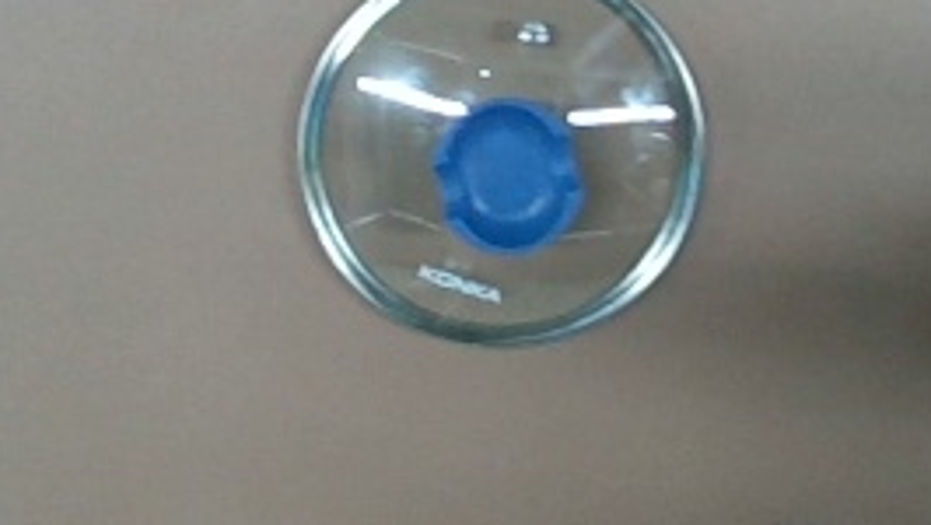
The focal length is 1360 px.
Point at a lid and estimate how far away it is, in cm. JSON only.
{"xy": [502, 138], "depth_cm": 52.8}
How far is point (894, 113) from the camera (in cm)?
59.5
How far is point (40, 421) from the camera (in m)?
0.601
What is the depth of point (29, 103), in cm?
58.2
